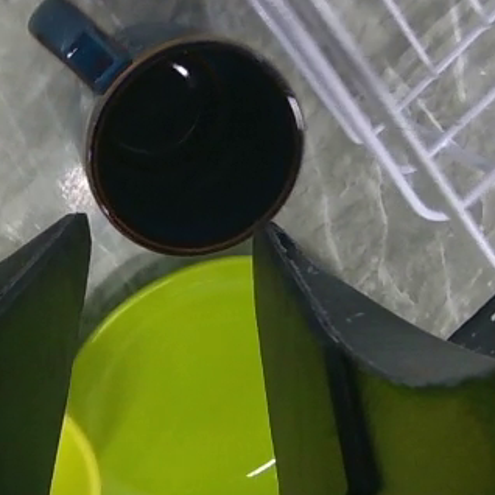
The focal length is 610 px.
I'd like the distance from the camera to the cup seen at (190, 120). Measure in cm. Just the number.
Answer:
23.8
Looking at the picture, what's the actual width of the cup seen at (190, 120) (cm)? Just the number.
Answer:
5.6
